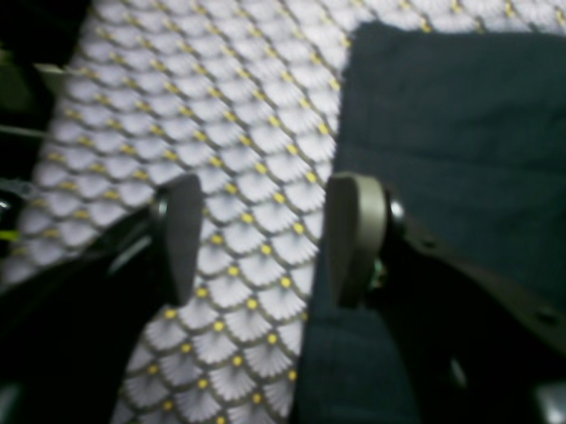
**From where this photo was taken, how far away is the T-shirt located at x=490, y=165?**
0.229 meters

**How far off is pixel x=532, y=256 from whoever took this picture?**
0.215 meters

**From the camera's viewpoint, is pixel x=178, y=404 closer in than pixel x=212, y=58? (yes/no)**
yes

